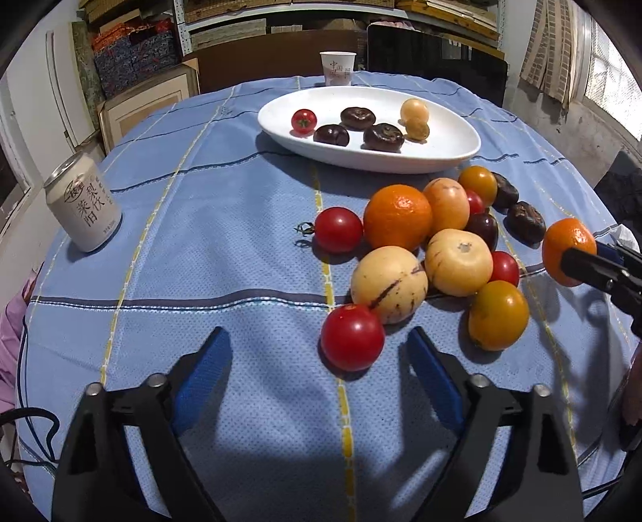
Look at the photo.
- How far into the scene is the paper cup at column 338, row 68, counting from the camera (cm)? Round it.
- 37 cm
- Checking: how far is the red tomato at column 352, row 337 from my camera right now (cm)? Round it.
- 10 cm
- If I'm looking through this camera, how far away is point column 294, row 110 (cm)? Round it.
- 28 cm
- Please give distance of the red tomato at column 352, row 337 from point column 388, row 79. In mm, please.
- 658 mm
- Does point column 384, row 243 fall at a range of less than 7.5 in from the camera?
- Yes
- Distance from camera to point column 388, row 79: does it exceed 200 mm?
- Yes
